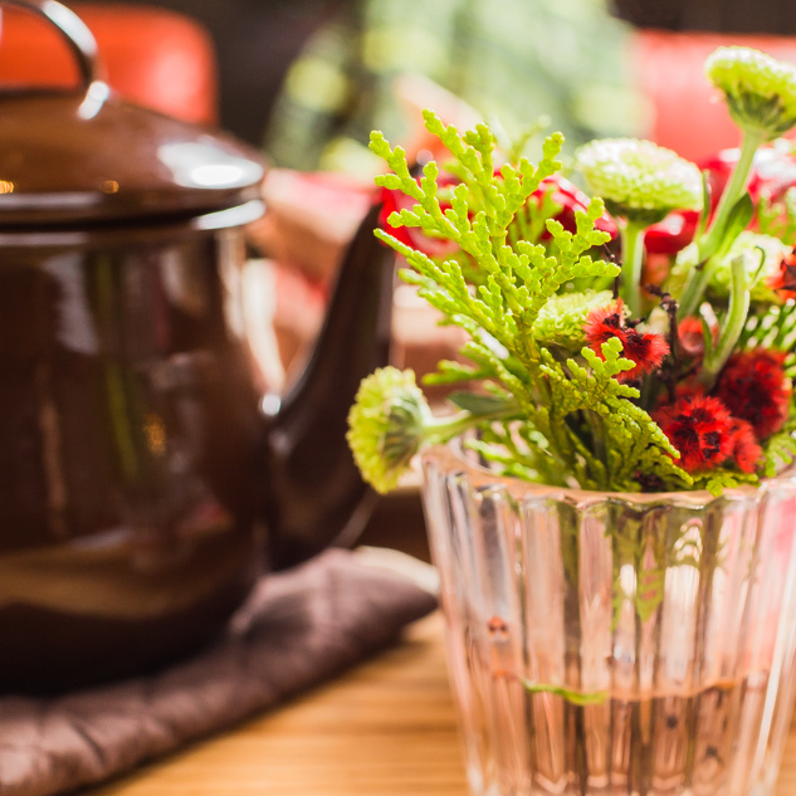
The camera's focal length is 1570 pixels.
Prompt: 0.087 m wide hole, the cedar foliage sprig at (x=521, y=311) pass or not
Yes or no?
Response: yes

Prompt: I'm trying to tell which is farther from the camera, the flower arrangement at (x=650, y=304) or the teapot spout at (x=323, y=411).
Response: the teapot spout

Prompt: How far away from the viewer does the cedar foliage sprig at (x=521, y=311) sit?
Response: approximately 30.0 cm

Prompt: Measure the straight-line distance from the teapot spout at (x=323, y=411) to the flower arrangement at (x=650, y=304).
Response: approximately 12.8 cm

